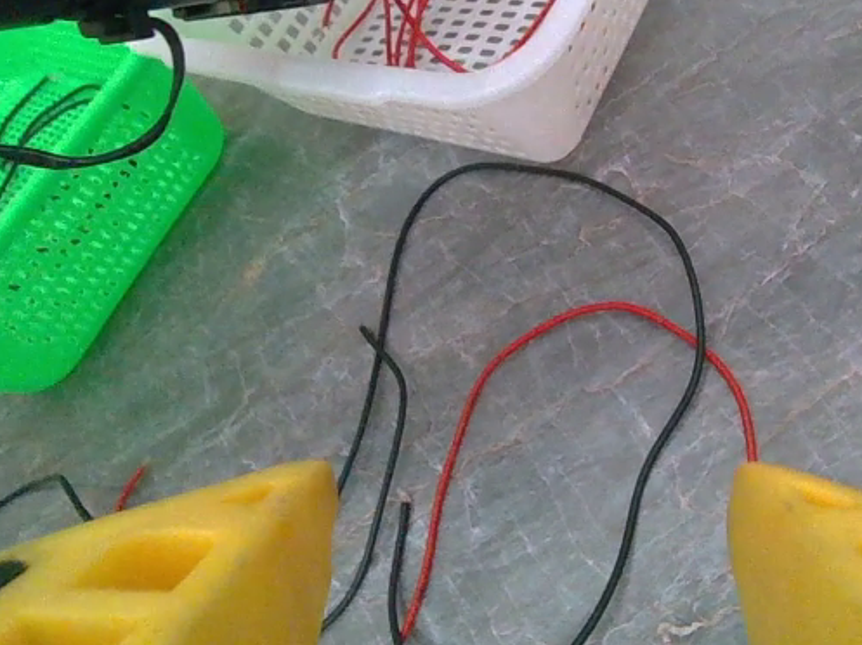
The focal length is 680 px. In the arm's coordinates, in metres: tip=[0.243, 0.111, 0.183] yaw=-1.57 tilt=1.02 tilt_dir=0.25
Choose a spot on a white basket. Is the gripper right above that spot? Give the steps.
White basket: at (547, 73)
Spot straight below the gripper: (726, 571)
Offset right in the picture ≈ -0.029 m
Offset up in the picture ≈ 0.161 m
Picture right, in the arm's axes = (cos(yaw), sin(yaw)) = (cos(-1.57), sin(-1.57)) = (0.001, -1.000)
Picture up, in the arm's axes = (-sin(yaw), cos(yaw)) = (1.000, 0.001)
Move = offset right · picture right + offset up · picture up = -0.029 · (0.001, -1.000) + 0.161 · (1.000, 0.001) = (0.161, 0.029) m
New position = tip + move = (0.243, 0.111) + (0.161, 0.029) = (0.404, 0.140) m
Length of the move = √(0.161² + 0.029²) = 0.164 m
Lined up (within 0.02 m)? 0.164 ≥ 0.02, so no
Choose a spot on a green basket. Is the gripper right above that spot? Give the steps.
Green basket: at (61, 238)
Spot straight below the gripper: (726, 571)
Offset right in the picture ≈ -0.302 m
Offset up in the picture ≈ 0.157 m
Picture right, in the arm's axes = (cos(yaw), sin(yaw)) = (cos(-1.57), sin(-1.57)) = (0.001, -1.000)
Picture up, in the arm's axes = (-sin(yaw), cos(yaw)) = (1.000, 0.001)
Move = offset right · picture right + offset up · picture up = -0.302 · (0.001, -1.000) + 0.157 · (1.000, 0.001) = (0.157, 0.302) m
New position = tip + move = (0.243, 0.111) + (0.157, 0.302) = (0.400, 0.413) m
Length of the move = √(0.157² + 0.302²) = 0.340 m
Lined up (within 0.02 m)? 0.340 ≥ 0.02, so no
